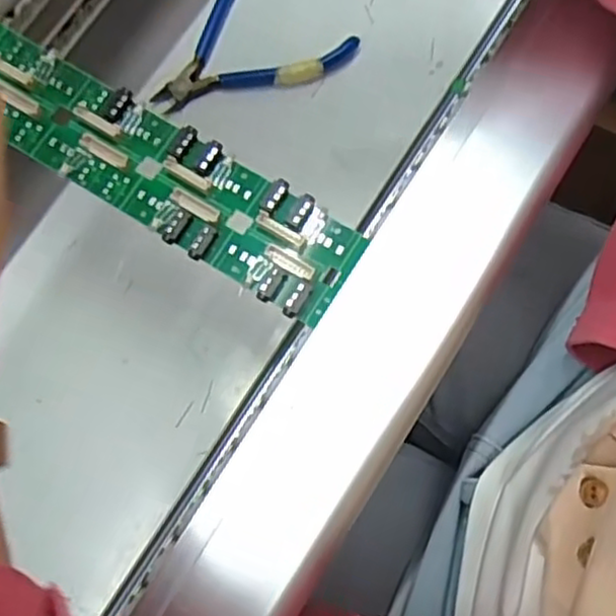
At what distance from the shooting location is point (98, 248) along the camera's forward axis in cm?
37.9

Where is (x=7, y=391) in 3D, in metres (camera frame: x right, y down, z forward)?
(-0.149, 0.042, 0.362)

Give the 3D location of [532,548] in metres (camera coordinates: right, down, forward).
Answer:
(0.093, 0.099, 0.292)

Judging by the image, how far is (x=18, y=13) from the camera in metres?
0.315

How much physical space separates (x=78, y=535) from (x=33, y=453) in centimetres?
4.6

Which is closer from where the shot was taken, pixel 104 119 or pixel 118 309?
pixel 104 119

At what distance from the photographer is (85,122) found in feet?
0.966

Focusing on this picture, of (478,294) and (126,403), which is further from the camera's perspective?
(126,403)

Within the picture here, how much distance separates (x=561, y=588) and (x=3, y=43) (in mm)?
314

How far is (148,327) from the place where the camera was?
1.242 feet

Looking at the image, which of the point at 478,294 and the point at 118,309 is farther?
the point at 118,309

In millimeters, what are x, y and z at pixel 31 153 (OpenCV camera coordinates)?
(-110, -62, 295)

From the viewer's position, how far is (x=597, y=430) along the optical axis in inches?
12.01

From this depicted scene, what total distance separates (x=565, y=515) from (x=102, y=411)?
22.7cm

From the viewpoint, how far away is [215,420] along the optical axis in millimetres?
372

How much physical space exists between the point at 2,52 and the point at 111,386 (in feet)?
0.532

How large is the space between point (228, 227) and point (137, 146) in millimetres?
51

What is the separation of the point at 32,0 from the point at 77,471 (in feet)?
0.713

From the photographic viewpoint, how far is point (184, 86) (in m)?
0.409

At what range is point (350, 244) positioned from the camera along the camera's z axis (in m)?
0.281

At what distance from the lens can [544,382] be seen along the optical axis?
0.405 m
